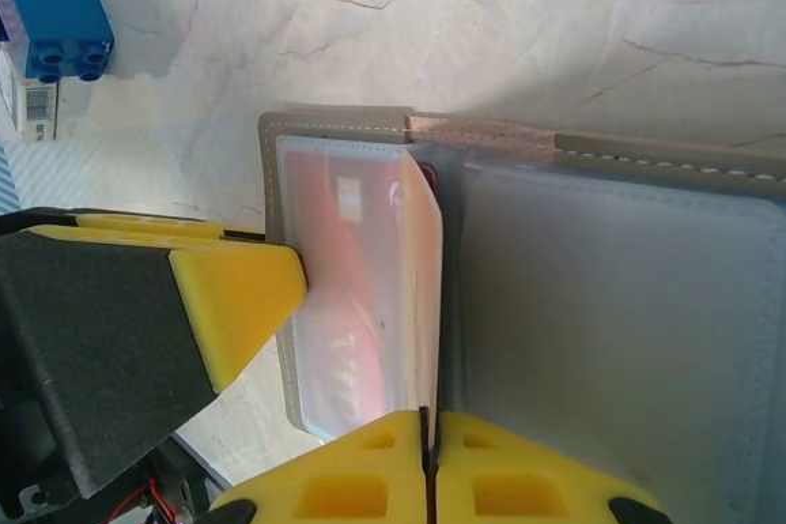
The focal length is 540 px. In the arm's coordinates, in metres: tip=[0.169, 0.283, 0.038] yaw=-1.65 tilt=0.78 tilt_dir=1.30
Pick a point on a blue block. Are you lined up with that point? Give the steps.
Blue block: at (61, 37)
Spot straight below the gripper: (518, 379)
Error right in the picture ≈ -0.217 m
Error up in the picture ≈ 0.075 m
Picture right, in the arm's axes = (cos(yaw), sin(yaw)) = (cos(-1.65), sin(-1.65)) = (-0.079, -0.997)
Picture up, in the arm's axes = (-sin(yaw), cos(yaw)) = (0.997, -0.079)
Move = error right × picture right + error up × picture up = -0.217 × (-0.079, -0.997) + 0.075 × (0.997, -0.079) = (0.092, 0.210) m
Target = tip + move = (0.169, 0.283) + (0.092, 0.210) = (0.261, 0.493) m
Length of the move = √(0.092² + 0.210²) = 0.229 m
Lined up (within 0.02 m)? 0.229 ≥ 0.02, so no
